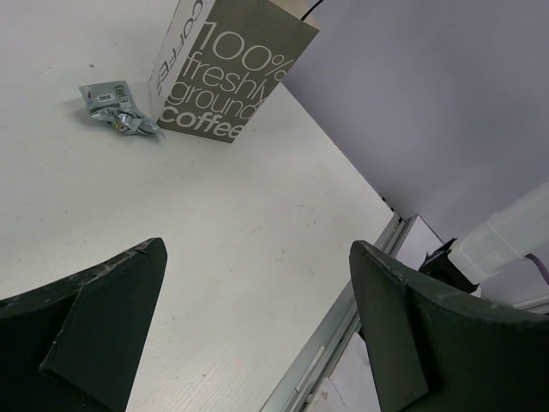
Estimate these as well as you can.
[request] Estimate the camera's range to the point at x=407, y=150. Give it in mm.
[reply] approx. 722 millimetres
[request] Can you tell how far the point at x=340, y=165 is from the camera? Give it in mm.
[reply] approx. 707 millimetres
[request] Camera-to-point at x=185, y=289 range? Give it in mm.
[reply] approx. 379 millimetres
